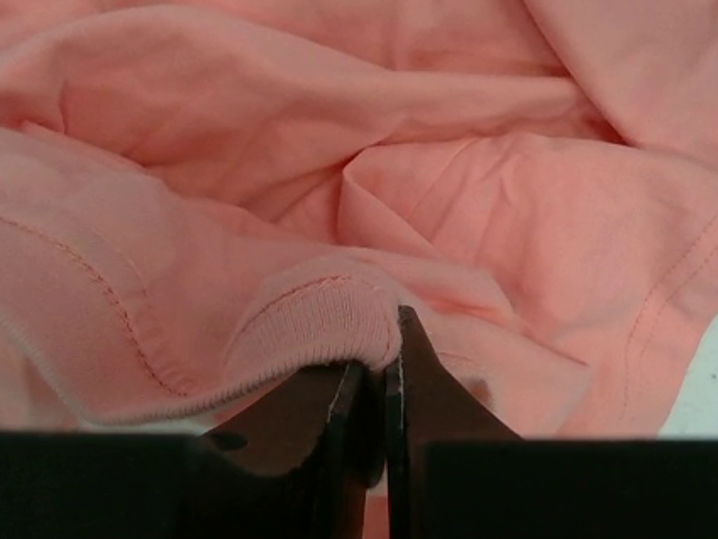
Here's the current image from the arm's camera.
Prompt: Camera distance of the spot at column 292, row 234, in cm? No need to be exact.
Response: around 22 cm

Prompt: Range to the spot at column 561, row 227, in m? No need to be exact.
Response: around 0.21 m

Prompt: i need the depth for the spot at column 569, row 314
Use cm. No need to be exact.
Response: around 22 cm

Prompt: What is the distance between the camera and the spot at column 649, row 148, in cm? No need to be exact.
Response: around 21 cm

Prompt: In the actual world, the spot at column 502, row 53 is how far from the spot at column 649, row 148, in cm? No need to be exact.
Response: around 6 cm

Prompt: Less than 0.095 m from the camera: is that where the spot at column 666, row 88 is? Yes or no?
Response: no

